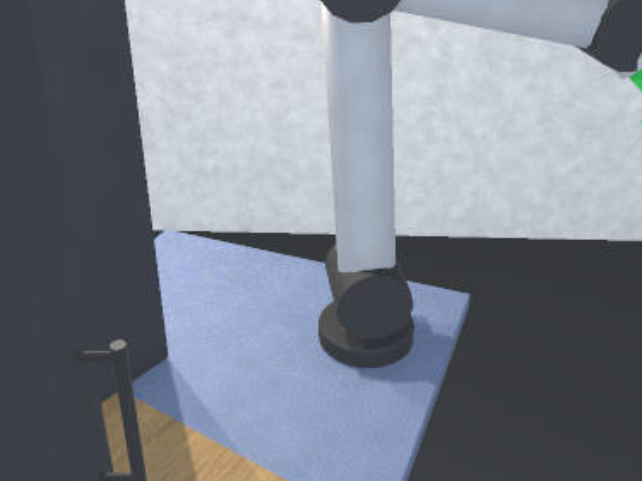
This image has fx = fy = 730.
Please identify which of the point at column 89, row 326 and the point at column 184, row 262 is nearest the camera. Tell me briefly.
Answer:
It looks like the point at column 89, row 326 is nearer.
The point at column 153, row 290 — depth? No need to be exact. Tell me briefly.
Answer:
101 centimeters or so.
How much farther from the viewer is the point at column 386, row 300 than the point at column 17, row 170? No need to be exact. Tell me briefly.
Answer:
Just about 62 centimeters.
Distance of the point at column 107, row 339 from the lens? No need to be exact. Tell me briefly.
Answer:
It's roughly 97 centimeters from the lens.
Taking depth into account, what's the distance between the point at column 184, row 262 and the point at column 89, row 326? No need to be exact. Tell me briefly.
Answer:
I'd say 38 centimeters.
What is the distance between the camera and the point at column 343, row 273? No need to be exact. Tell me briefly.
Answer:
Around 104 centimeters.
